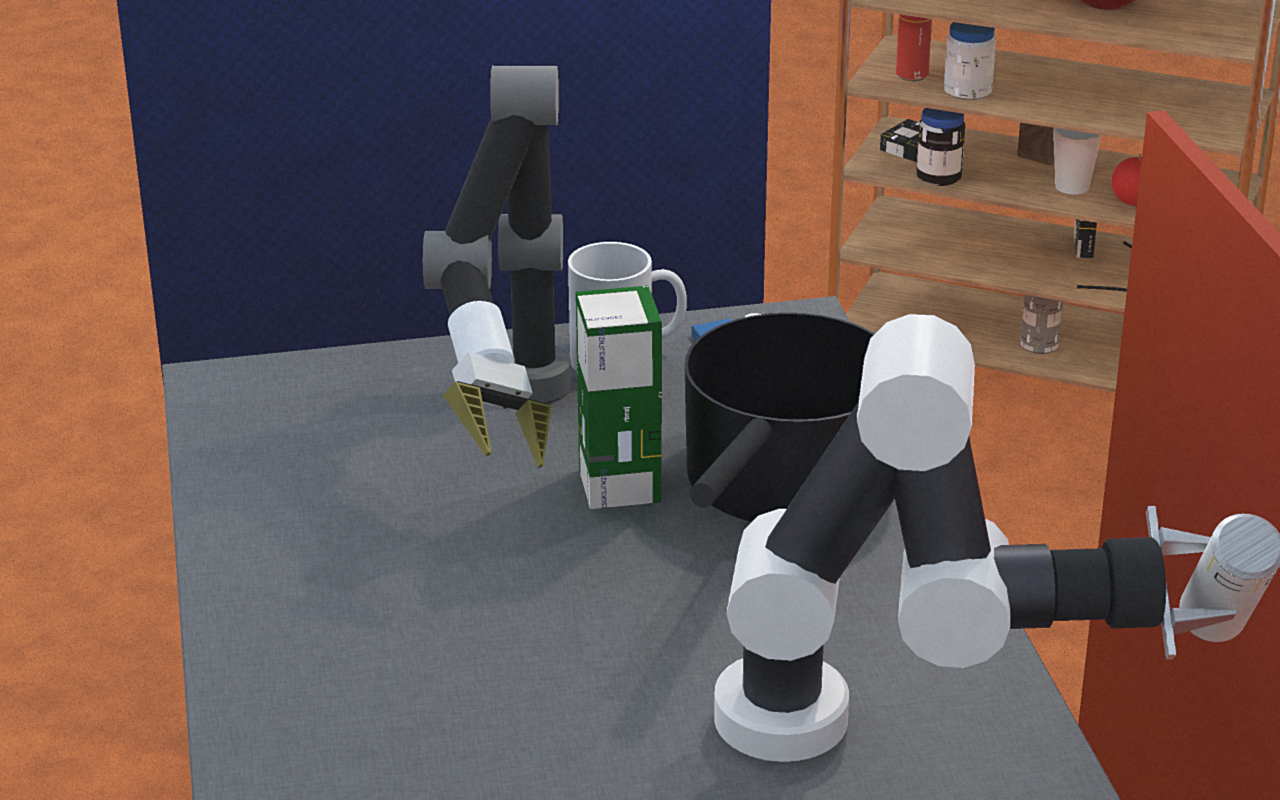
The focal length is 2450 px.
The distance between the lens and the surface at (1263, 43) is 361 cm.
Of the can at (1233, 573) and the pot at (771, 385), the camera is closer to the can.
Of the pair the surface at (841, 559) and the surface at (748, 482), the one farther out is the surface at (748, 482).
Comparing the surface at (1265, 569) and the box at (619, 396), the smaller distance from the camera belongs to the surface at (1265, 569).
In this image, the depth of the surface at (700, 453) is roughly 225 cm.
